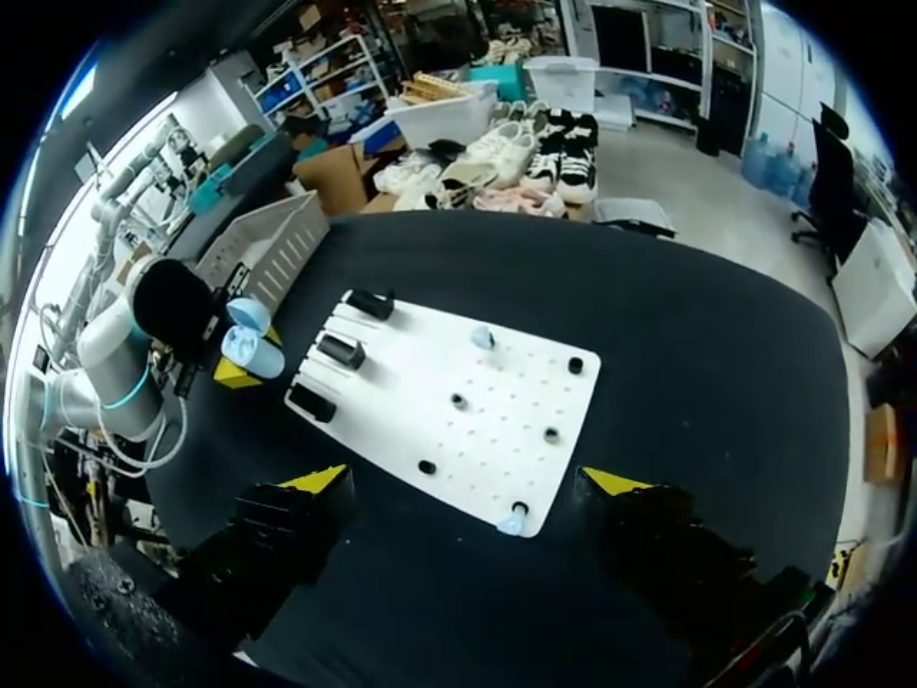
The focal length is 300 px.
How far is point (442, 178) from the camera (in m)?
0.667
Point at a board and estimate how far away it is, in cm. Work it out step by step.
Position in the image: (459, 377)
Endpoints: (407, 481), (470, 318)
Apparent span = √((470 - 407)² + (481 - 318)²) = 175 px
Physical span ≈ 15.9 cm
Depth = focal length · physical span / apparent span = 300 · 15.9 / 175 = 27.3 cm
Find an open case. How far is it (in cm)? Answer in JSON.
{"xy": [254, 349], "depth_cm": 15.3}
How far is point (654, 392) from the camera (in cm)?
22.1
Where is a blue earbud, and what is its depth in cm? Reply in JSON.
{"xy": [512, 523], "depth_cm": 17.2}
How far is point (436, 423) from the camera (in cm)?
25.1
